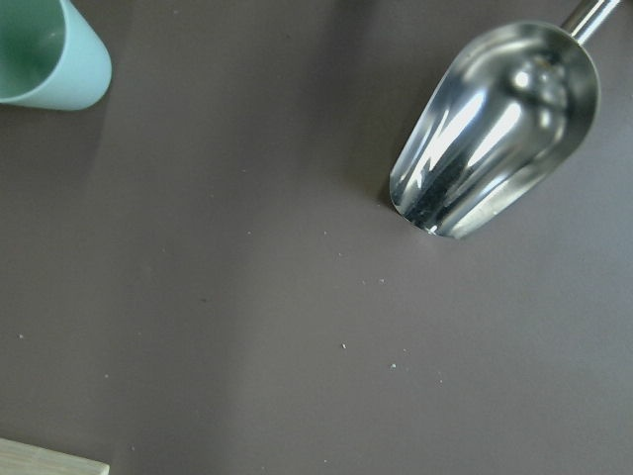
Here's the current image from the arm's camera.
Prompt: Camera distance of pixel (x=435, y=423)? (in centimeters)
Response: About 34.8 centimeters.

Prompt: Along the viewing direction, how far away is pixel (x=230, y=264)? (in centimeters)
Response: About 33.2 centimeters.

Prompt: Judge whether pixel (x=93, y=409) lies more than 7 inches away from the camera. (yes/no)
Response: Yes.

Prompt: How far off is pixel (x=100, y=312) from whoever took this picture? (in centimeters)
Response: About 32.9 centimeters.

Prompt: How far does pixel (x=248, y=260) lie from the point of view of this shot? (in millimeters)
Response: About 332 millimeters.

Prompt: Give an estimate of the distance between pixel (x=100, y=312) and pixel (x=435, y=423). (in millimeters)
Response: About 262 millimeters.

